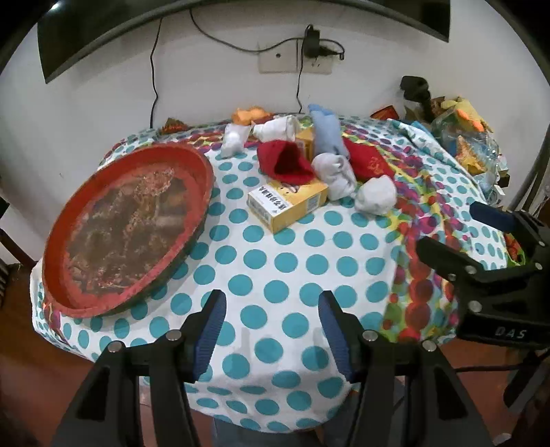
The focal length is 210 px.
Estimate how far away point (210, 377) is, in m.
0.15
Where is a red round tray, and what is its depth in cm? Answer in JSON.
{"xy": [100, 244], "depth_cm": 24.1}
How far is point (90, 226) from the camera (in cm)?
26.4
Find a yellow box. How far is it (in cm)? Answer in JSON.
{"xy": [279, 205], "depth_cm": 22.9}
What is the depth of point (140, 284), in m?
0.16
